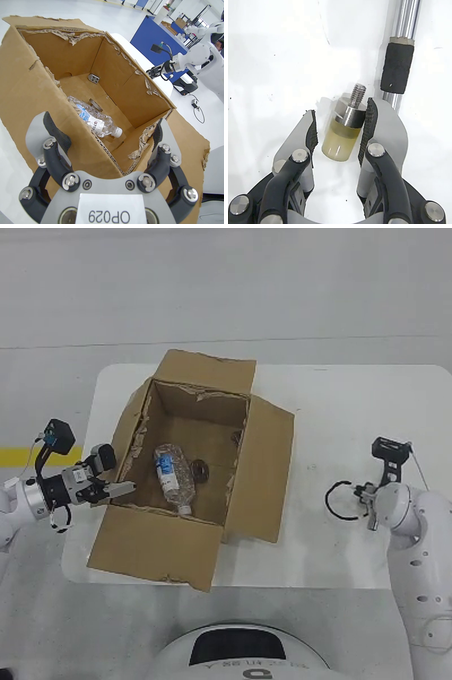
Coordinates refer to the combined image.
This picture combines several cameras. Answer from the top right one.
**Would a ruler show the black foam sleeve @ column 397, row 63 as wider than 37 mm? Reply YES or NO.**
NO

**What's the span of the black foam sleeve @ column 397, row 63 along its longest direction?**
Roughly 33 mm.

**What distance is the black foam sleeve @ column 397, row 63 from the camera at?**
About 116 mm from the camera.

